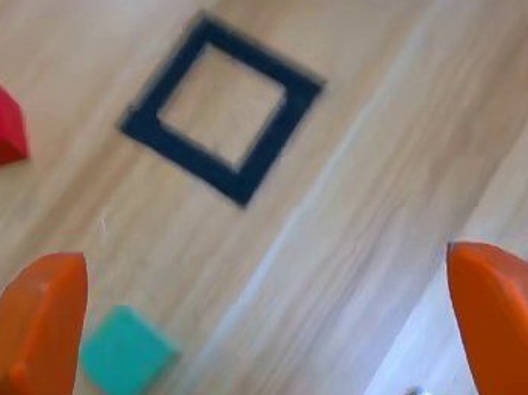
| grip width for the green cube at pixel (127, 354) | 4 cm |
